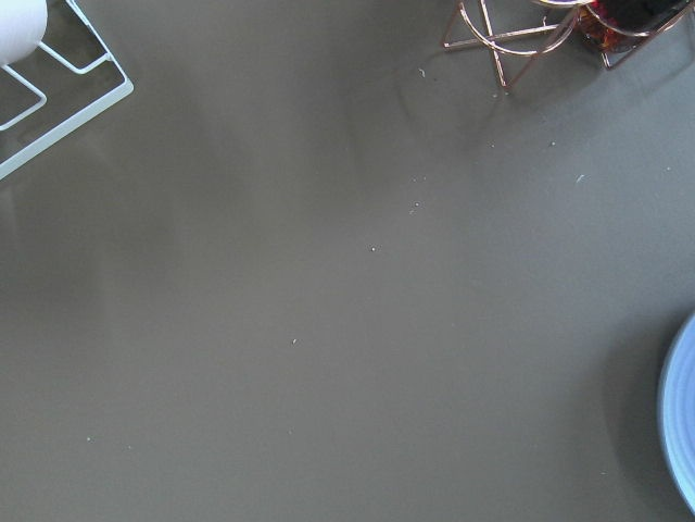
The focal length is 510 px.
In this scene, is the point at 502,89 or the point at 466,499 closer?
the point at 466,499

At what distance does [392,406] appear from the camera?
374 mm

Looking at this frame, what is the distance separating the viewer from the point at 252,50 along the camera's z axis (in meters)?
0.394

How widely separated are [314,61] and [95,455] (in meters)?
0.335

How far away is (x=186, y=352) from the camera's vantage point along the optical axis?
0.370 metres

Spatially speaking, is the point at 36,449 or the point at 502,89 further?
the point at 502,89

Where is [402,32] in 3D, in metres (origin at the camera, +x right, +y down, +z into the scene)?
(0.043, -0.184, 0.402)

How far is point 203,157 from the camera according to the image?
384 mm

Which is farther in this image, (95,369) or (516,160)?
(516,160)

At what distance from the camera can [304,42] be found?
0.396 m

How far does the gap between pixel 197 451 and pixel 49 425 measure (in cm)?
10.7

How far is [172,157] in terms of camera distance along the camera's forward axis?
383 millimetres

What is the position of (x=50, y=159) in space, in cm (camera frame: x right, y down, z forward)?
(-22.3, -7.8, 37.8)

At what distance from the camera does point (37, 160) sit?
377 millimetres

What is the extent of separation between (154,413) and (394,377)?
17.6 centimetres

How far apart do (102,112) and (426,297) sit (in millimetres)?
283

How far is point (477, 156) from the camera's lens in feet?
1.298

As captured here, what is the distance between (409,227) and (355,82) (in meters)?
0.122

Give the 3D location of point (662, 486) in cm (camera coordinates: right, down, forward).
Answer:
(23.9, 16.9, 38.2)

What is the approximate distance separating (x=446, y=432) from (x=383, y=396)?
0.176 ft

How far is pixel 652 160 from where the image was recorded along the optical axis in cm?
40.4
